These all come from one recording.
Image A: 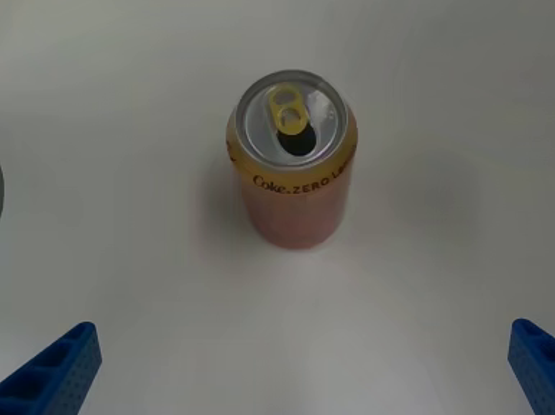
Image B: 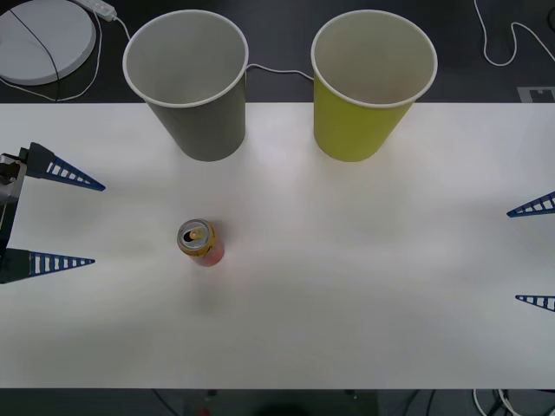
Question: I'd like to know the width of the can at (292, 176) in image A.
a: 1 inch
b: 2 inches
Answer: b: 2 inches

